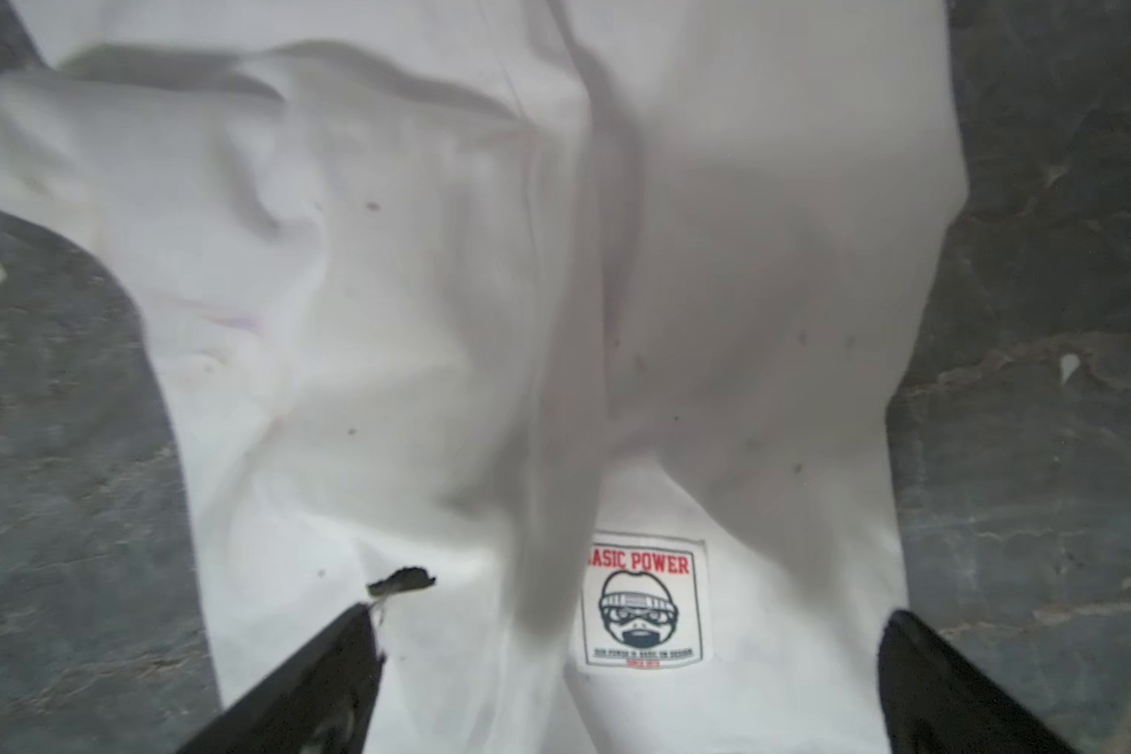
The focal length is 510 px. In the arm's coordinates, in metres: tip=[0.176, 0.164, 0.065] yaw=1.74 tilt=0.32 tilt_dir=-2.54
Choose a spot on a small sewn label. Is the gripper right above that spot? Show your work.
Small sewn label: at (644, 581)
Spot straight below the gripper: (655, 491)
Gap right in the picture ≈ -0.003 m
Gap up in the picture ≈ -0.027 m
Picture right, in the arm's axes = (cos(yaw), sin(yaw)) = (cos(1.74), sin(1.74)) = (-0.168, 0.986)
Picture up, in the arm's axes = (-sin(yaw), cos(yaw)) = (-0.986, -0.168)
Move = gap right × picture right + gap up × picture up = -0.003 × (-0.168, 0.986) + (-0.027) × (-0.986, -0.168) = (0.027, 0.002) m
Target = tip + move = (0.176, 0.164) + (0.027, 0.002) = (0.203, 0.166) m
Length of the move = √(0.027² + 0.002²) = 0.027 m
Lined up (within 0.02 m)? 0.027 ≥ 0.02, so no
